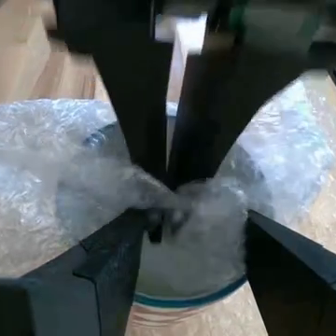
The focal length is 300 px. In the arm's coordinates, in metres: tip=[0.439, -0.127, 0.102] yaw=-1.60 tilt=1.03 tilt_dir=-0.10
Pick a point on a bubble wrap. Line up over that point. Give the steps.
Bubble wrap: at (163, 202)
Spot straight below the gripper: (191, 223)
Gap right in the image ≈ -0.011 m
Gap up in the image ≈ 0.002 m
Image right, in the arm's axes = (cos(yaw), sin(yaw)) = (cos(-1.60), sin(-1.60)) = (-0.029, -1.000)
Image up, in the arm's axes = (-sin(yaw), cos(yaw)) = (1.000, -0.029)
Move = gap right * image right + gap up * image up = -0.011 * (-0.029, -1.000) + 0.002 * (1.000, -0.029) = (0.002, 0.011) m
Target = tip + move = (0.439, -0.127) + (0.002, 0.011) = (0.441, -0.116) m
Length of the move = sqrt(0.002^2 + 0.011^2) = 0.011 m
Lined up before moving (within 0.02 m)? 0.011 < 0.02, so yes
